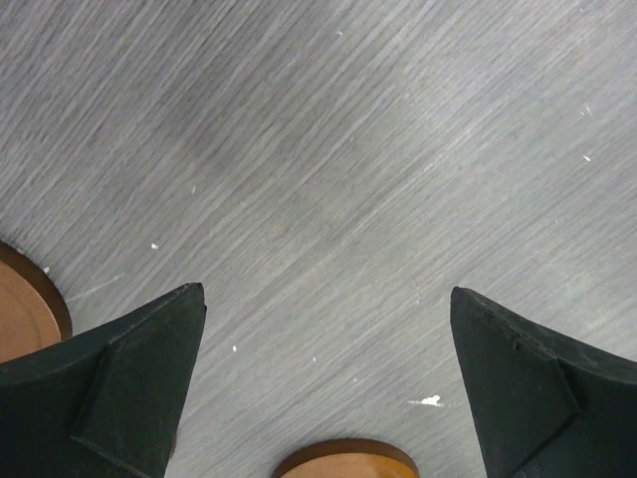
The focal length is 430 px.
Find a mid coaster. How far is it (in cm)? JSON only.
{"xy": [337, 458], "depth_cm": 28.0}
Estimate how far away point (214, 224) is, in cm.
20.5
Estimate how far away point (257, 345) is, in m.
0.241
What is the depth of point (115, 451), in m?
0.089
